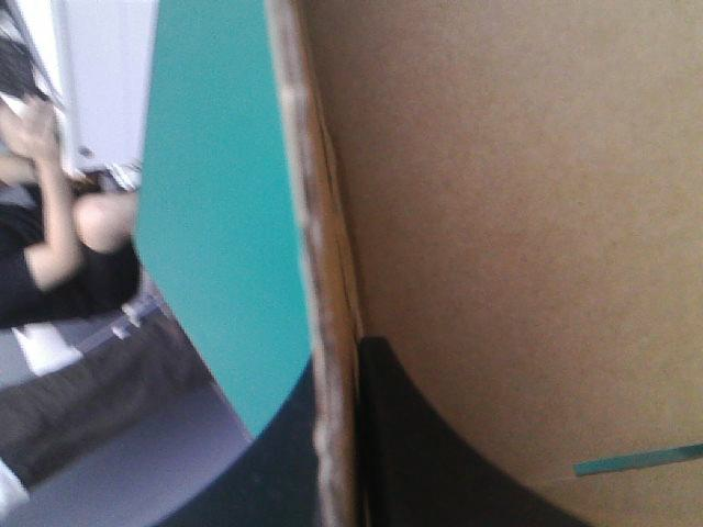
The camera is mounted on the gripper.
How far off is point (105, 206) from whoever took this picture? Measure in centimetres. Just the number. 130
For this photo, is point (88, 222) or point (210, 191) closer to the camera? point (210, 191)
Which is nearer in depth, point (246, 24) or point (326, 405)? point (326, 405)
